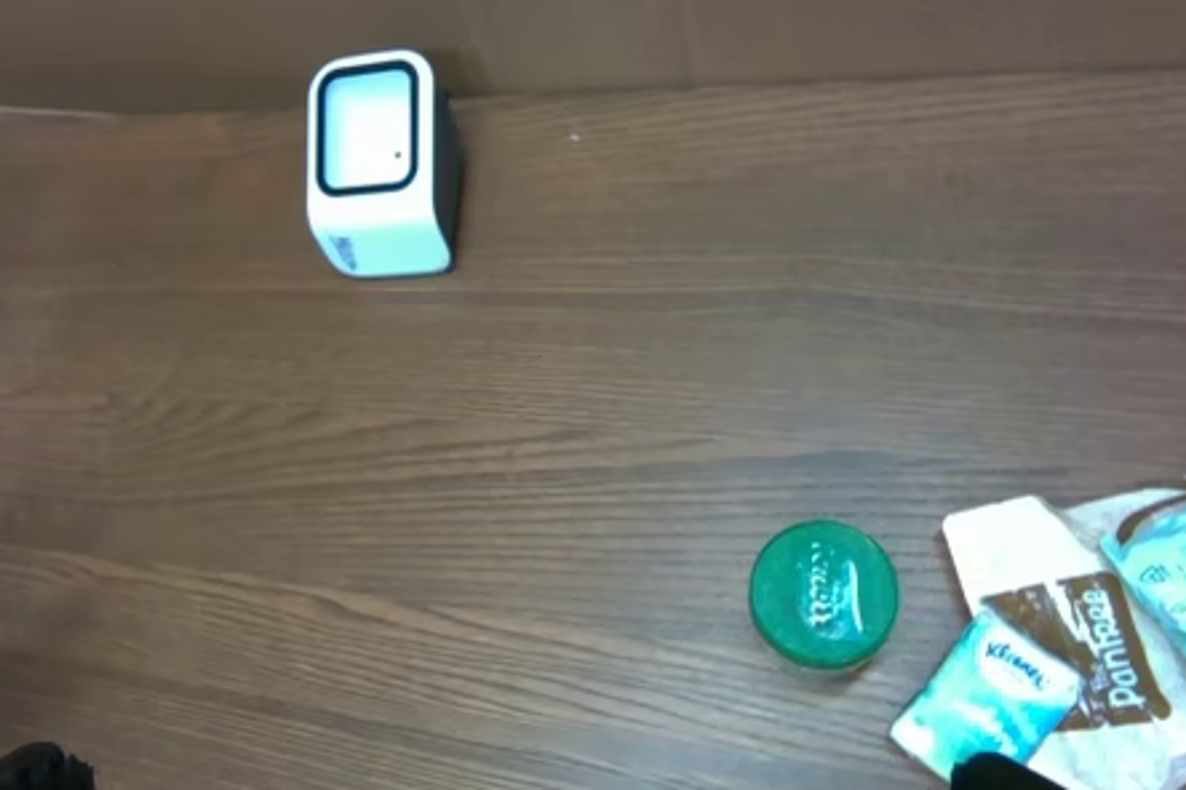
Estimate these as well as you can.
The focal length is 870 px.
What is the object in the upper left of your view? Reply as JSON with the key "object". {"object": "white and dark boxy item with a rounded square panel framed in black"}
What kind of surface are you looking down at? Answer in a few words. A brown wood-grain tabletop
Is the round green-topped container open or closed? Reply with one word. Closed
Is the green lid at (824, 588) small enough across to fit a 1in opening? No
